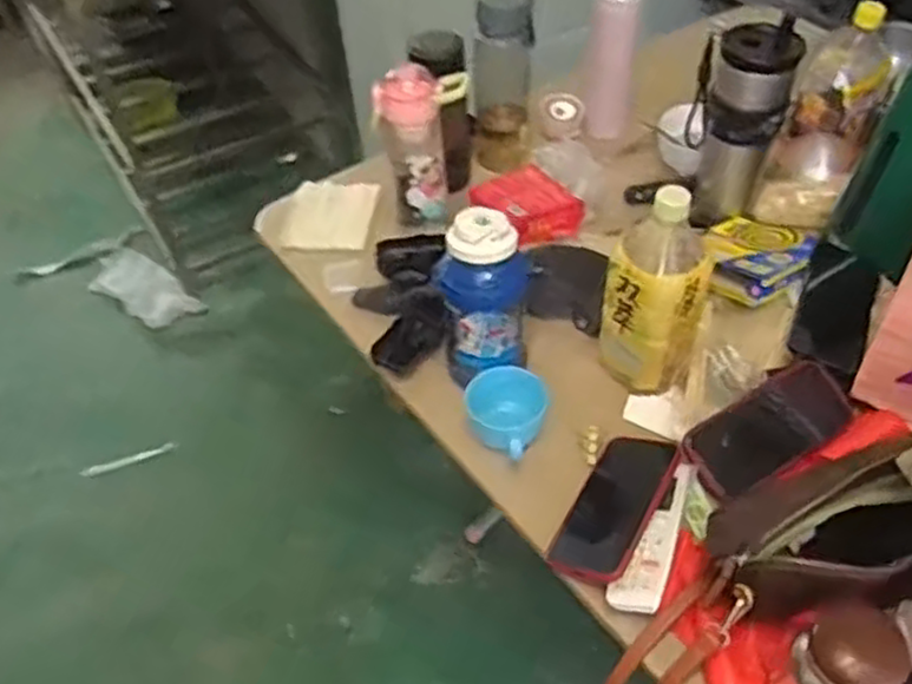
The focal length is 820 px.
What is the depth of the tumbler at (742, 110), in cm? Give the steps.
Opposite edges: (765, 21), (698, 226)
Actual span ≈ 24.2 cm
Apparent span = √((765 − 698)² + (226 − 21)²) = 216 px
Depth = focal length × actual span / apparent span = 820 × 24.2 / 216 = 91.9 cm
